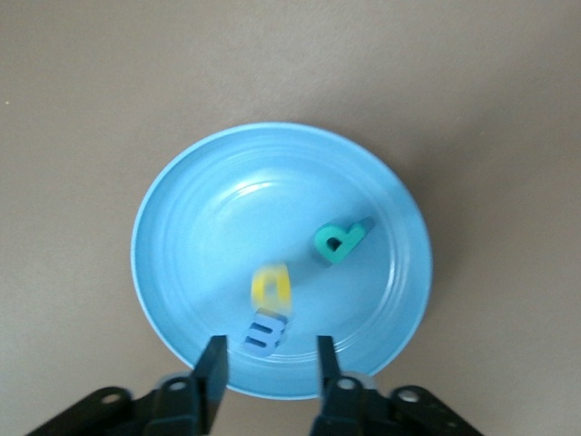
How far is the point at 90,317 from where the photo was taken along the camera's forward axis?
27.7 centimetres

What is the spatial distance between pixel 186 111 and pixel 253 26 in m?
0.067

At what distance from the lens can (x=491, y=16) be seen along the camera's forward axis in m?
0.201

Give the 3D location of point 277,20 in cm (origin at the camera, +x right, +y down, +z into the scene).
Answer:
(-1.0, -12.1, 20.9)

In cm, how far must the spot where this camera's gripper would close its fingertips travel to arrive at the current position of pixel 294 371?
11.1

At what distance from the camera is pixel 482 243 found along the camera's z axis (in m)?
0.239

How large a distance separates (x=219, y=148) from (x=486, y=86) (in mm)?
167

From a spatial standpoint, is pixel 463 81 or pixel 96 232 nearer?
pixel 463 81

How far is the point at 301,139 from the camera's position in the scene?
21.0cm

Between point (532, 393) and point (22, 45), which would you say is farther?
point (532, 393)

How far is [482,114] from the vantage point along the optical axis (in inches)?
8.52

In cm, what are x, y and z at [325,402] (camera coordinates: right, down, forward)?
(1.0, 5.5, 10.7)

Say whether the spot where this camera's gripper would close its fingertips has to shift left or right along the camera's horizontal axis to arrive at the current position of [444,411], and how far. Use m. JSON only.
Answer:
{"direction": "right", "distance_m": 0.054}

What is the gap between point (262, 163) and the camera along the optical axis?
0.226 meters

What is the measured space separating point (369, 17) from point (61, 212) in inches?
9.69

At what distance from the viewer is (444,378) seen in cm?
27.0

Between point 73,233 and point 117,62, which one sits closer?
point 117,62

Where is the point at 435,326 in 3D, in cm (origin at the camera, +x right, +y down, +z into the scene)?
(10.5, 7.7, 25.8)

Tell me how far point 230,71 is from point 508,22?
16.6 cm

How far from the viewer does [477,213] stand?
23.4 centimetres

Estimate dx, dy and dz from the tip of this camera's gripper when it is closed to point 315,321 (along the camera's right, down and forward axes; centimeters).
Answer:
(2.7, 1.0, 9.3)

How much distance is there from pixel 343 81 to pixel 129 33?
13.6 cm

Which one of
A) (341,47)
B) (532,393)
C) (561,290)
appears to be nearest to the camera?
(341,47)

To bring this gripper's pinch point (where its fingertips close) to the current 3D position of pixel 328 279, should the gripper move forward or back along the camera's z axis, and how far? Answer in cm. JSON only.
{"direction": "forward", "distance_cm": 8.4}

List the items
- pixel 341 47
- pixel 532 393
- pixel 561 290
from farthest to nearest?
pixel 532 393
pixel 561 290
pixel 341 47

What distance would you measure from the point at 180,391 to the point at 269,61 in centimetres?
18.7

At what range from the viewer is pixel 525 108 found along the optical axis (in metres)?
0.214
